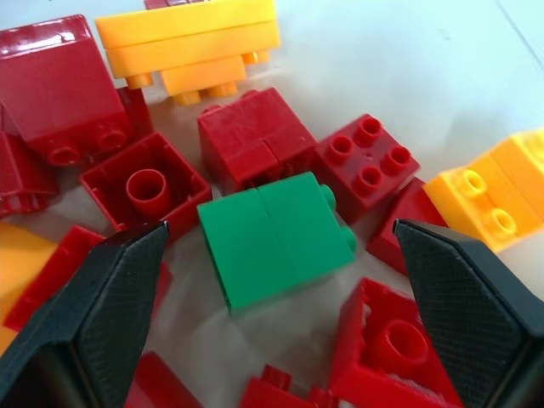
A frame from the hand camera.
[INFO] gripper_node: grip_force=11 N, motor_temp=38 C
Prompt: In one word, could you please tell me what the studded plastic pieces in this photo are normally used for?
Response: Building

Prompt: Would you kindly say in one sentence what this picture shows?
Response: The picture shows a gripper's two dark fingers over a scattering of red, yellow-orange and green toy building bricks on a pale surface.

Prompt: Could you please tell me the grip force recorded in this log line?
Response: The recorded grip force is 11 N.

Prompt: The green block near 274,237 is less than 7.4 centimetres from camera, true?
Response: no

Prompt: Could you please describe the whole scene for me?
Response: Plastic toy building bricks are scattered over a pale, smooth surface, most of them red, with some yellow-orange ones and a green block near the middle. Some lie on their sides or upside down, and a few are stacked together. Two dark gripper fingers reach in from the lower left and lower right.

